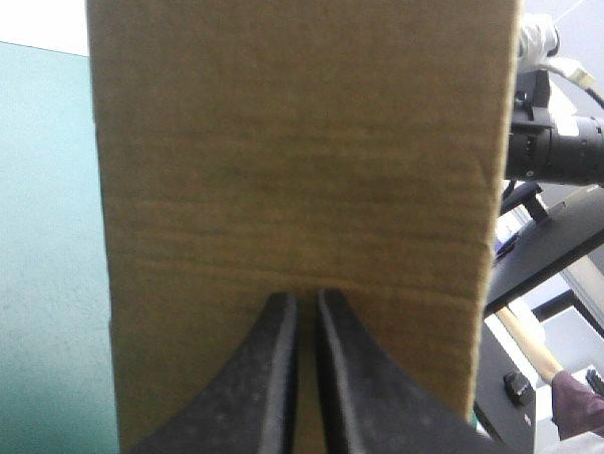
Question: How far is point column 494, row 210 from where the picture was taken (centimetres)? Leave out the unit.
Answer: 10.7

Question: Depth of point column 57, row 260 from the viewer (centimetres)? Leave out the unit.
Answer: 45.4

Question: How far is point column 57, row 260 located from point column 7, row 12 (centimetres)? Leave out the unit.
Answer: 34.6

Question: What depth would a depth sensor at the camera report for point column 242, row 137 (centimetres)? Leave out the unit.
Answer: 11.7

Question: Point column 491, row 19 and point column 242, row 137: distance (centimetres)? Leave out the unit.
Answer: 5.9

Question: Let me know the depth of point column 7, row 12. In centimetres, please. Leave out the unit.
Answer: 58.9

